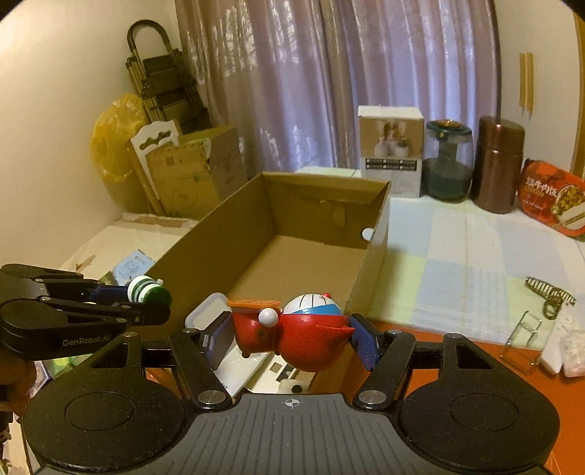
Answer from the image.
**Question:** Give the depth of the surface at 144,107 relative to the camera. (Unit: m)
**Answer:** The depth is 1.21 m.

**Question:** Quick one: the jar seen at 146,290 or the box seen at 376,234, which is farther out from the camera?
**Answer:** The box is further.

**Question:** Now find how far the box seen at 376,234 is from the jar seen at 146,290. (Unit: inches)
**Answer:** 9 in or so.

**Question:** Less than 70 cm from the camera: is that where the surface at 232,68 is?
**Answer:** nope

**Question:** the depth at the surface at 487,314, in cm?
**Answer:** Roughly 30 cm from the viewpoint.

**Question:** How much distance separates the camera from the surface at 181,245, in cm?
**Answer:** 31 cm from the camera.

